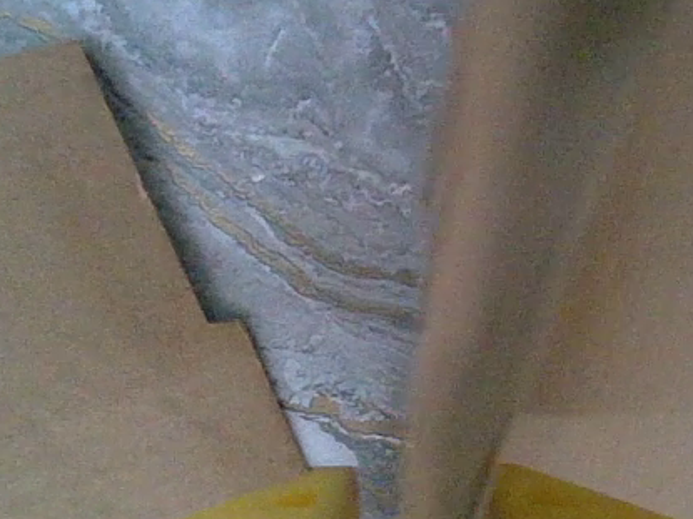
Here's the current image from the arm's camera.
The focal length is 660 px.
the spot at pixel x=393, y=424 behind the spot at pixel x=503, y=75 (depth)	3 centimeters
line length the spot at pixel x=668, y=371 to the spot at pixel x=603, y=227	3 centimeters
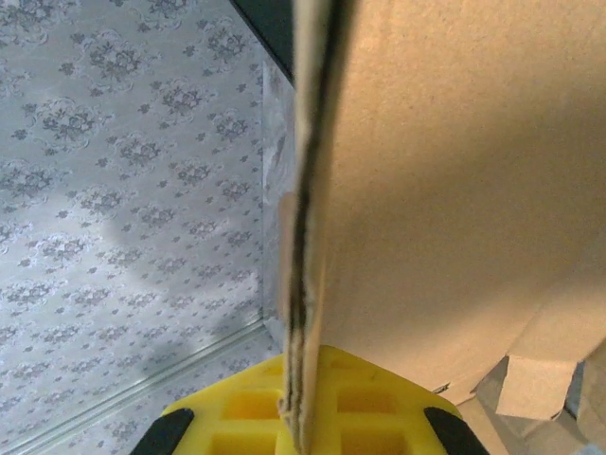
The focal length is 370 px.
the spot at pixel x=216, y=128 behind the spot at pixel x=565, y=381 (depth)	27 centimeters
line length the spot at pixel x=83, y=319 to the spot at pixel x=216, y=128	39 centimeters
